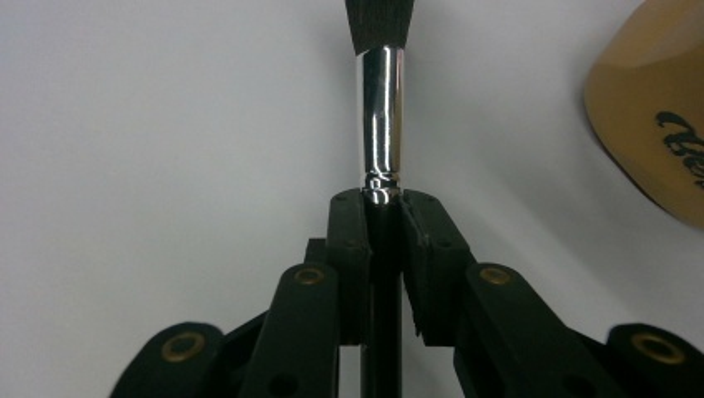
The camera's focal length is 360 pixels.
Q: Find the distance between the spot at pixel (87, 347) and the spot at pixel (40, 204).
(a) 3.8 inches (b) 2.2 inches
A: (b) 2.2 inches
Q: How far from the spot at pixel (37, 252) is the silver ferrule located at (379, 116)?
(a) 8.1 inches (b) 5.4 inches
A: (b) 5.4 inches
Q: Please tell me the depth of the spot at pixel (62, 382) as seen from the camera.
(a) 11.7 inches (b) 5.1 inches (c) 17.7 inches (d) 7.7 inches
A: (b) 5.1 inches
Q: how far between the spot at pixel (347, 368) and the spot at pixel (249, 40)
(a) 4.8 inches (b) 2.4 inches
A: (a) 4.8 inches
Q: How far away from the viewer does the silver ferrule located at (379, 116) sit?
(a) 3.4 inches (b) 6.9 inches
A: (a) 3.4 inches
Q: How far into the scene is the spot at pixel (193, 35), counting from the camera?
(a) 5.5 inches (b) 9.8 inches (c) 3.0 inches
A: (a) 5.5 inches
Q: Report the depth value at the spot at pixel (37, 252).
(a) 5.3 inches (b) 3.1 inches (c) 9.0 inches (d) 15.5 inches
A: (a) 5.3 inches
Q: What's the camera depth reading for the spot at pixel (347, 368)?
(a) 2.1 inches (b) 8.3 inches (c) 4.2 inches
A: (c) 4.2 inches
